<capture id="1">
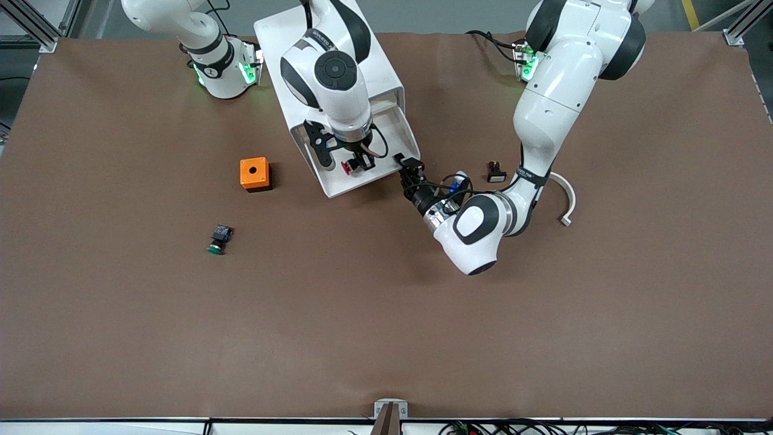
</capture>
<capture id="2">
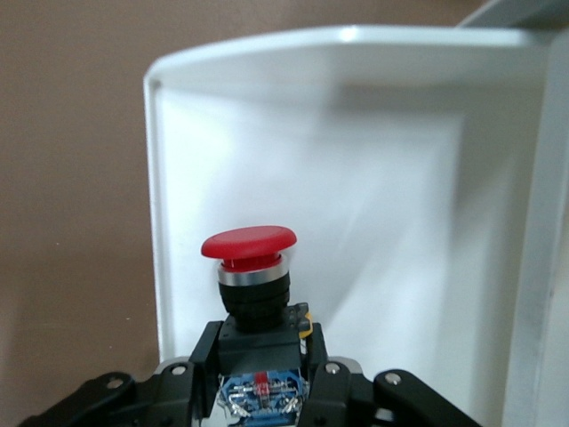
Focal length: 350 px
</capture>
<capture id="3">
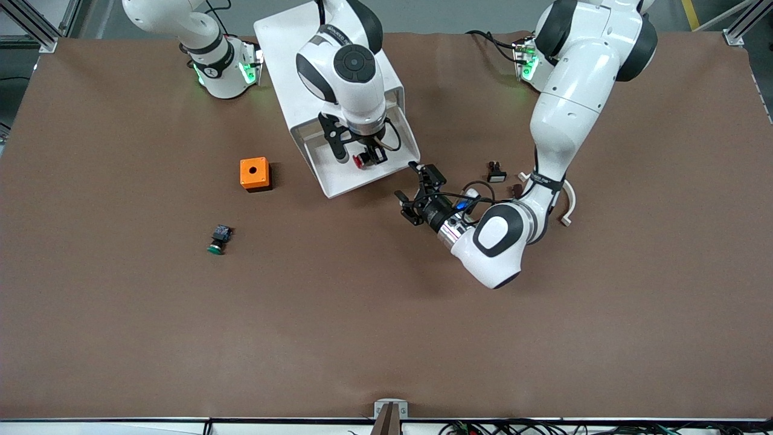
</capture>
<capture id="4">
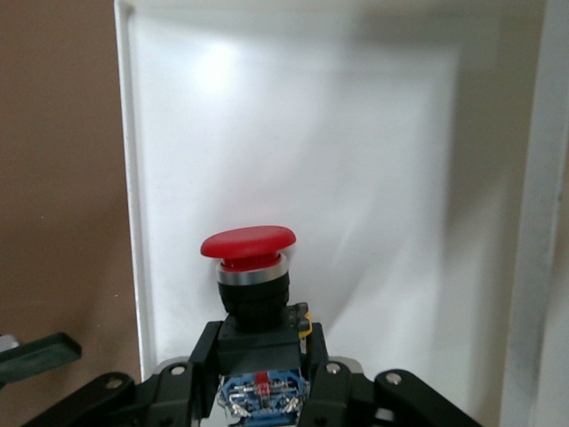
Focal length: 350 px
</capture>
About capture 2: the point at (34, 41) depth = 0.286 metres
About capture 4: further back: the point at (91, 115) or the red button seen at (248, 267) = the point at (91, 115)
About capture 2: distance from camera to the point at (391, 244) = 0.177 metres
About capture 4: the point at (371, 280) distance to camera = 0.179 metres
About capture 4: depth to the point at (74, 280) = 0.317 metres
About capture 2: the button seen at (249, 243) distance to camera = 0.132 metres
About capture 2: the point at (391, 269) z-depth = 0.180 metres
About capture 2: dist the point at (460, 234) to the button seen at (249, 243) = 0.113 metres
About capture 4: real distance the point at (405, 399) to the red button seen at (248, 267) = 0.069 metres
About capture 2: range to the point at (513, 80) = 0.154 metres
